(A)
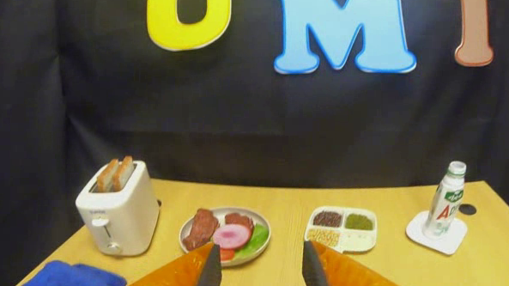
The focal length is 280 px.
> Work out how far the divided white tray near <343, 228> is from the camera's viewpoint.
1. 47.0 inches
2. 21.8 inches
2. 21.8 inches
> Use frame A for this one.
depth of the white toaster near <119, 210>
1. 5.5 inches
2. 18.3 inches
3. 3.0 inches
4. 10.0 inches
2. 18.3 inches
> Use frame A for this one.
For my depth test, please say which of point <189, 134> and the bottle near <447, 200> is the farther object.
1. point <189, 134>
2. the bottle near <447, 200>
1. point <189, 134>
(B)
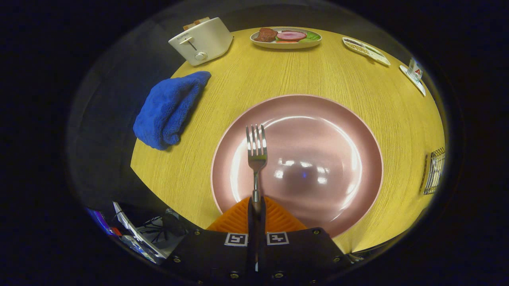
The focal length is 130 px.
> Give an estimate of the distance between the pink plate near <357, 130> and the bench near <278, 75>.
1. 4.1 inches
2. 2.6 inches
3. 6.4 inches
3. 6.4 inches
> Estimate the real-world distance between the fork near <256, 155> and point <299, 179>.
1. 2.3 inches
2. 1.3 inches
1. 2.3 inches
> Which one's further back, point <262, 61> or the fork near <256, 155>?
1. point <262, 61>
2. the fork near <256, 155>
1. point <262, 61>
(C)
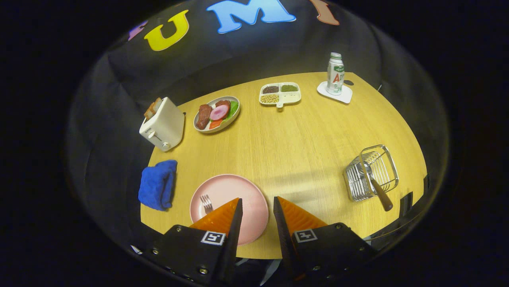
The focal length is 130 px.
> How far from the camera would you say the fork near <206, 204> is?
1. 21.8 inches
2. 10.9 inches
2. 10.9 inches
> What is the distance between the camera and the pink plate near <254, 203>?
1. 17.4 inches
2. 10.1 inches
2. 10.1 inches
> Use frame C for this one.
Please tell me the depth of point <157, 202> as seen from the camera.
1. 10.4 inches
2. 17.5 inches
1. 10.4 inches
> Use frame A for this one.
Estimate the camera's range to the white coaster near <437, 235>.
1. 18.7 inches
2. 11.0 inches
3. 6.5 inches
1. 18.7 inches
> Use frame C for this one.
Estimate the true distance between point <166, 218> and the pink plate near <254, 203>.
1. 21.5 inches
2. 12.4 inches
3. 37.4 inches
2. 12.4 inches
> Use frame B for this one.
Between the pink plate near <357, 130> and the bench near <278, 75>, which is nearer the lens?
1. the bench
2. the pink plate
2. the pink plate
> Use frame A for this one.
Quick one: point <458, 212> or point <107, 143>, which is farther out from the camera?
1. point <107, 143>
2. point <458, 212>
1. point <107, 143>
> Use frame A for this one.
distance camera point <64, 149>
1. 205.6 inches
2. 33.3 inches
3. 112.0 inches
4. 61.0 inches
2. 33.3 inches
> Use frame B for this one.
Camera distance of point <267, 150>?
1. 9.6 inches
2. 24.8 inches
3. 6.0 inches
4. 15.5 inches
3. 6.0 inches
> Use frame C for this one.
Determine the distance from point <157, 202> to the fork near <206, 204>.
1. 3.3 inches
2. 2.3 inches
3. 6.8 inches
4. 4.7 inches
3. 6.8 inches
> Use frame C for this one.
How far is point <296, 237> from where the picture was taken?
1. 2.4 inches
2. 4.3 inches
1. 2.4 inches
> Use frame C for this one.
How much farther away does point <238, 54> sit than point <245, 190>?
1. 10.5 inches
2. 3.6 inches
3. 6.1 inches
3. 6.1 inches
